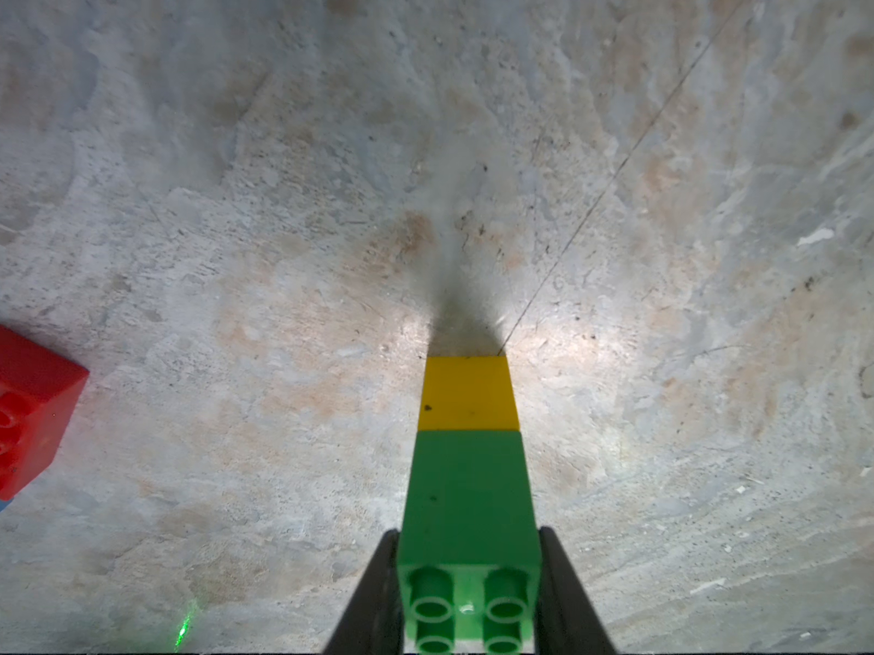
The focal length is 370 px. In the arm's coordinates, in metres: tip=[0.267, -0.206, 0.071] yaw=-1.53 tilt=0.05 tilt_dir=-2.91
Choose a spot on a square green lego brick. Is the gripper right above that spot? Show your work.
Square green lego brick: at (470, 544)
Going straight down, the gripper lands at: (469, 542)
Offset right in the image ≈ 0.001 m
Offset up in the image ≈ 0.014 m
Image right, in the arm's axes = (cos(yaw), sin(yaw)) = (cos(-1.53), sin(-1.53)) = (0.041, -0.999)
Image up, in the arm's axes = (-sin(yaw), cos(yaw)) = (0.999, 0.041)
Move = offset right × image right + offset up × image up = 0.001 × (0.041, -0.999) + 0.014 × (0.999, 0.041) = (0.014, 0.000) m
New position = tip + move = (0.267, -0.206) + (0.014, 0.000) = (0.281, -0.206) m
Length of the move = √(0.014² + 0.000²) = 0.014 m
Lined up (within 0.02 m)? 0.014 < 0.02, so yes
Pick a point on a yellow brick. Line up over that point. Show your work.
Yellow brick: at (466, 397)
Going straight down, the gripper lands at: (469, 542)
Offset right in the image ≈ 0.000 m
Offset up in the image ≈ 0.014 m
Image right, in the arm's axes = (cos(yaw), sin(yaw)) = (cos(-1.53), sin(-1.53)) = (0.041, -0.999)
Image up, in the arm's axes = (-sin(yaw), cos(yaw)) = (0.999, 0.041)
Move = offset right × image right + offset up × image up = 0.000 × (0.041, -0.999) + 0.014 × (0.999, 0.041) = (0.014, 0.001) m
New position = tip + move = (0.267, -0.206) + (0.014, 0.001) = (0.281, -0.205) m
Length of the move = √(0.014² + 0.001²) = 0.014 m
Lined up before the move (within 0.02 m)? 0.014 < 0.02, so yes
